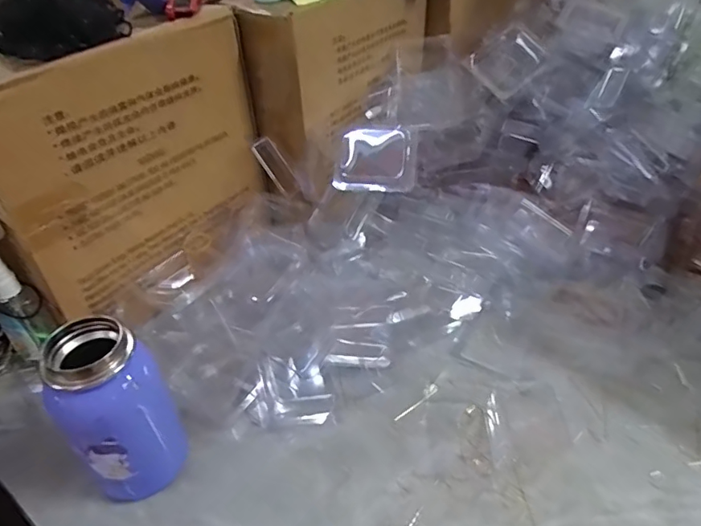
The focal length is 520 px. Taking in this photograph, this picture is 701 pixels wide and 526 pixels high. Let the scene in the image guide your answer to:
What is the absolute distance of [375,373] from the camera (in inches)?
19.04

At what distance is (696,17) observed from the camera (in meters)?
0.70

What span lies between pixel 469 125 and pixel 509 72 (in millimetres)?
80

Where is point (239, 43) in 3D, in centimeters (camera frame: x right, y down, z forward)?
(-12.0, -23.6, 55.8)

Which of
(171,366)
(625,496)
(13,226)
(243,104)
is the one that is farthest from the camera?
(243,104)

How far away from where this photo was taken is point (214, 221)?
0.61 metres

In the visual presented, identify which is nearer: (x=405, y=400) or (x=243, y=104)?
(x=405, y=400)

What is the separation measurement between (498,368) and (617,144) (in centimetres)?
31.5

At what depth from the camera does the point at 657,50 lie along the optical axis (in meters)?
0.70

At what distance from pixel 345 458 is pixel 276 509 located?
0.218 ft

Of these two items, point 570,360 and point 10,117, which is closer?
point 10,117

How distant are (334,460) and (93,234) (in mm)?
302

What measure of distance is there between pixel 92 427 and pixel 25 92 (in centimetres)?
25.8

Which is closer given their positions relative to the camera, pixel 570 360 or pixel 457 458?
pixel 457 458

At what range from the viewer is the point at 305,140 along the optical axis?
1.889 feet

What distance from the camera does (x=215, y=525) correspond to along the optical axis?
0.40 metres

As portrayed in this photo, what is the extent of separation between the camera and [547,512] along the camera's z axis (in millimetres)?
383

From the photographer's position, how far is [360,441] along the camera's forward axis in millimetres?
441

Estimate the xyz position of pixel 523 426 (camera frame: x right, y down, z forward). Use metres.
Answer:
(0.147, 0.139, 0.441)

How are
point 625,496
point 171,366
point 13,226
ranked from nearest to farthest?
point 625,496 < point 13,226 < point 171,366

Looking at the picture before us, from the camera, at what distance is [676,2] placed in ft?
2.33

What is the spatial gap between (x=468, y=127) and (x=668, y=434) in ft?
1.32

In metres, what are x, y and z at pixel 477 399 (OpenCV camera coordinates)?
(0.115, 0.123, 0.468)
